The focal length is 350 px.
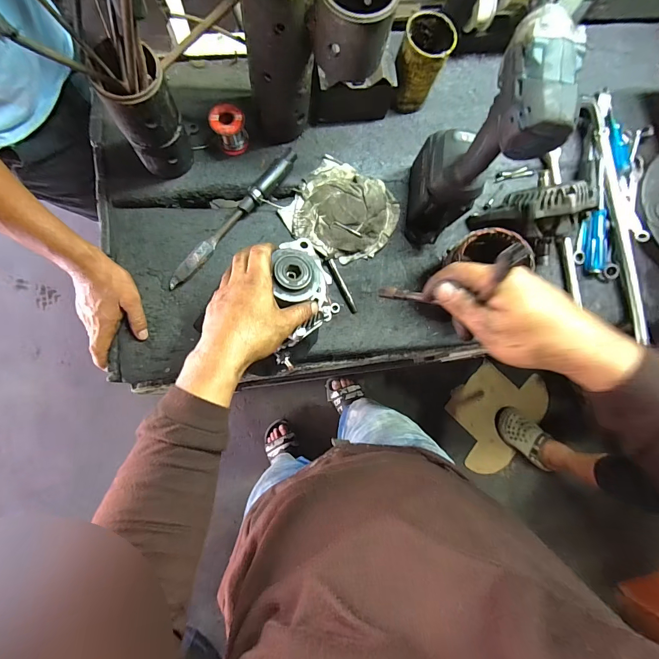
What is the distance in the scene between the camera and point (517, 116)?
31.3cm

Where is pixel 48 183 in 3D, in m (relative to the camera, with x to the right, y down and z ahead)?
(-0.542, -0.282, 0.647)

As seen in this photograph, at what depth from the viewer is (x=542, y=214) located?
1.619 feet

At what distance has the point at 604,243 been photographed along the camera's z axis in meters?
0.56

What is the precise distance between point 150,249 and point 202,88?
0.936 feet

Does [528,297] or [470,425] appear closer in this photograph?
[528,297]

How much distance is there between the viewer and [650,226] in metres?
0.57

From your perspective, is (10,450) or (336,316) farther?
(10,450)

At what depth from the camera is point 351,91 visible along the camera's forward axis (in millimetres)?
523

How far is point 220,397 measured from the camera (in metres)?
0.33

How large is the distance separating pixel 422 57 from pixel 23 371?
145.3 centimetres

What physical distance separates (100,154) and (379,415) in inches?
26.36

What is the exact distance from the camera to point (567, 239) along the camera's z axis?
573 millimetres

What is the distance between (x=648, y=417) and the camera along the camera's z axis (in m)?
0.26

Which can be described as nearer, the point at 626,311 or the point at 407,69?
the point at 407,69

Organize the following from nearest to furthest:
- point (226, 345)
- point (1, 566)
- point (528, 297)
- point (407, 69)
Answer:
point (528, 297) → point (226, 345) → point (407, 69) → point (1, 566)

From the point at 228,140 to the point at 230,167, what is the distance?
1.53 inches

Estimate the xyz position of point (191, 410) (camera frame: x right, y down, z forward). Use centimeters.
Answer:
(-12.8, 7.5, 31.5)

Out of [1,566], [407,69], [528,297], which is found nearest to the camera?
[528,297]

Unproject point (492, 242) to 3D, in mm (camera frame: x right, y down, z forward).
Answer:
(233, -125, 501)

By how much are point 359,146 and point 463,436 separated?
3.649ft

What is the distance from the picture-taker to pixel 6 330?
3.785 ft

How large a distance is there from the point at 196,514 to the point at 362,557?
0.16 metres
